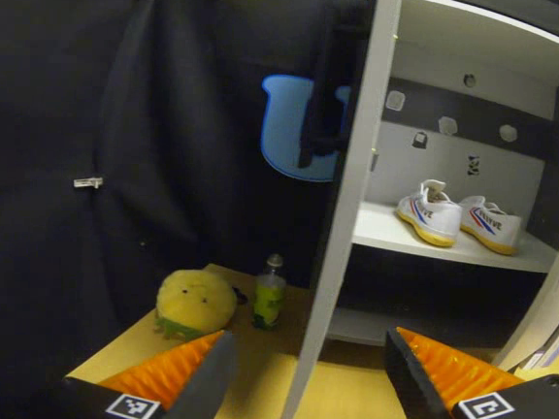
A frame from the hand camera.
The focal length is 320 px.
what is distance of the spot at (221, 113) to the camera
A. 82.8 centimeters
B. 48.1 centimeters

A

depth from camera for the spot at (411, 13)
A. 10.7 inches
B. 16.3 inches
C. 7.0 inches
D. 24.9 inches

B

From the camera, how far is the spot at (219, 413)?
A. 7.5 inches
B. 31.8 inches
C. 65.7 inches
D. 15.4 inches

D

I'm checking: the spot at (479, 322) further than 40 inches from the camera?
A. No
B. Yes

A

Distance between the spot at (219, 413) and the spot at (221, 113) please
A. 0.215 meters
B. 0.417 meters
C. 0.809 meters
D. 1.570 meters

C

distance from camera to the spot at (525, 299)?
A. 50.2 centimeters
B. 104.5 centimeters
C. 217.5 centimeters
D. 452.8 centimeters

A

